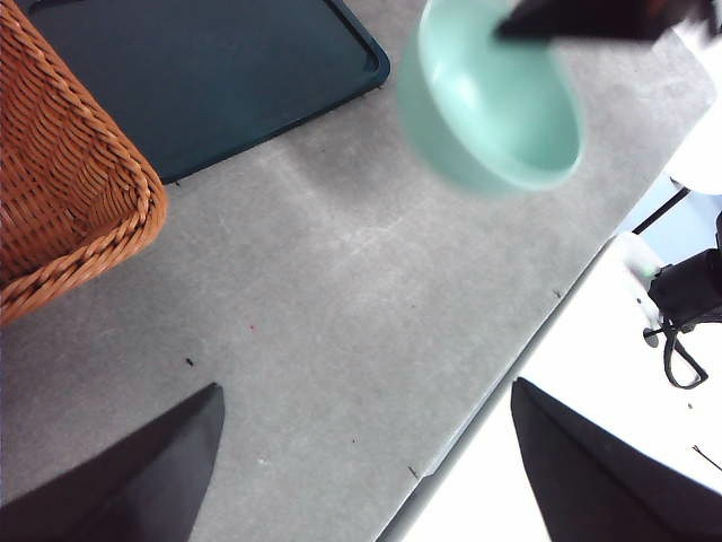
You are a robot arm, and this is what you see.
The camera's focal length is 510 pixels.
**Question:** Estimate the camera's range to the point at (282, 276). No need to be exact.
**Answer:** 0.35 m

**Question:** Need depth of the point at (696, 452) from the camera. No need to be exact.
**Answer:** 0.46 m

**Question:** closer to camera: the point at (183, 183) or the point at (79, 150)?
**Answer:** The point at (79, 150)

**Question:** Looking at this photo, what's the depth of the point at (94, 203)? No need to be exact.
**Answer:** 0.29 m

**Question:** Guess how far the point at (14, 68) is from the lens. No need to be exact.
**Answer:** 0.28 m

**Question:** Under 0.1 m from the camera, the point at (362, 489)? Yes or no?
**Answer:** No

